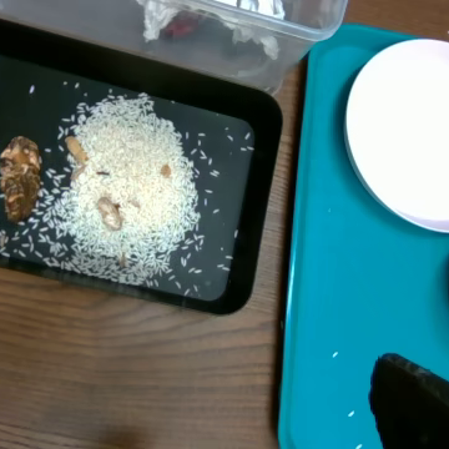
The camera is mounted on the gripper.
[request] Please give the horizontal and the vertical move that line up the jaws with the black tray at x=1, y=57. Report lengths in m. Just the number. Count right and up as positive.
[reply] (-0.153, 0.050)
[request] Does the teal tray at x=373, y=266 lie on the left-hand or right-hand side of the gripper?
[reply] right
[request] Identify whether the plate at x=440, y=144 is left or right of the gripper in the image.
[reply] right
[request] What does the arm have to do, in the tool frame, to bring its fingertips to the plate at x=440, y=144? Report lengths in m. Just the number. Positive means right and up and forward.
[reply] (0.251, -0.027, 0.312)
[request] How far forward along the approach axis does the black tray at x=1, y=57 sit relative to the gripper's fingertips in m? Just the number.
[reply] 0.302
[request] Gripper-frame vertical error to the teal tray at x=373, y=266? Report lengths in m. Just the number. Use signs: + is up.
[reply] -0.120
